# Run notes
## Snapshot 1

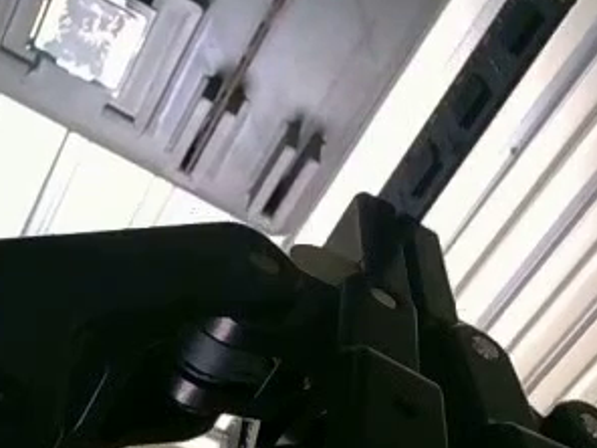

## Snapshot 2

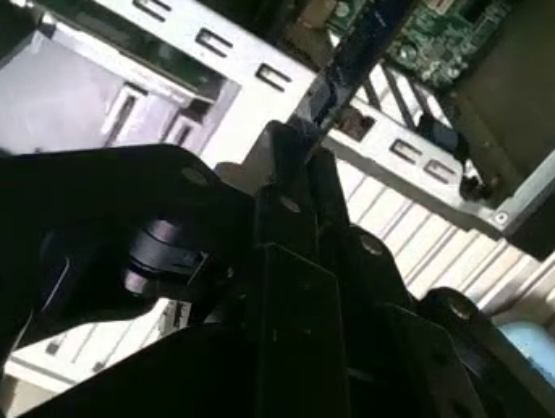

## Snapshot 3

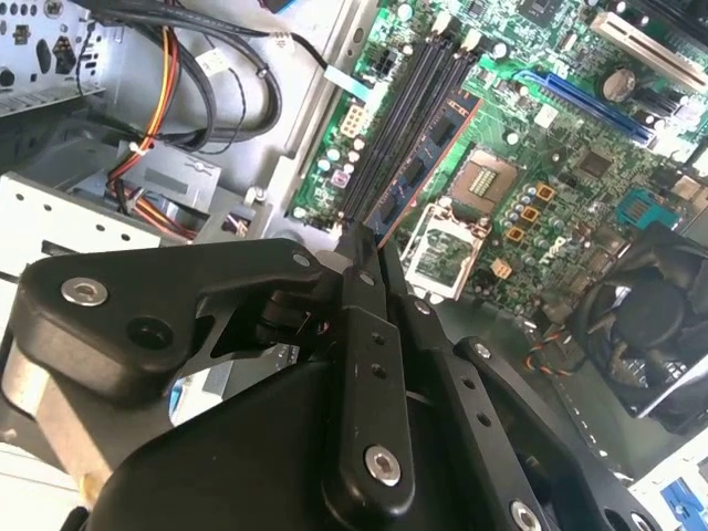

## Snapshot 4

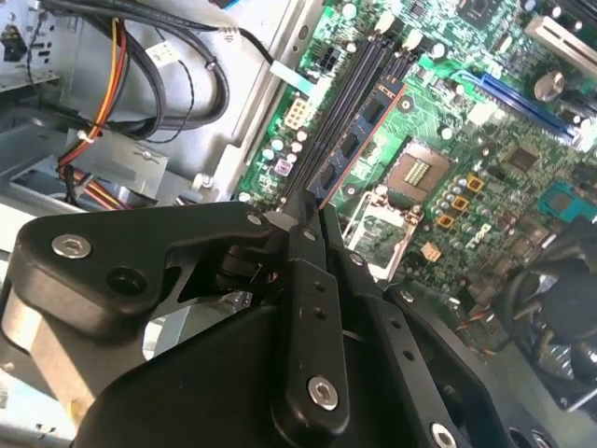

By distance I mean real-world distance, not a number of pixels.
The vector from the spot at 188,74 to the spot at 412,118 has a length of 0.159m.
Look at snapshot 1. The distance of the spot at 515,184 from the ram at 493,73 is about 0.204m.
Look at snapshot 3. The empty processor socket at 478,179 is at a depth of 0.316m.
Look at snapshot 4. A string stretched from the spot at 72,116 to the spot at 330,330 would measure 0.226m.
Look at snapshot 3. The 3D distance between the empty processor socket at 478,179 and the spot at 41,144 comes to 0.269m.
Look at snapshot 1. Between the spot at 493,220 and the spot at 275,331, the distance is 0.252m.
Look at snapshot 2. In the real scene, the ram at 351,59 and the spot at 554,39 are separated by 0.205m, point to point.
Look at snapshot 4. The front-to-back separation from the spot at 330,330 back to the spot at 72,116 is 0.148m.
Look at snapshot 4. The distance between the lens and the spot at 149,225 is 0.085m.
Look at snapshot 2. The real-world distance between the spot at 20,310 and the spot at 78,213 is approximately 0.022m.
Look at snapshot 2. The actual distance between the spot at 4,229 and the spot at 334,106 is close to 0.087m.
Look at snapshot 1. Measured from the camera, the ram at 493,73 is 0.141m away.
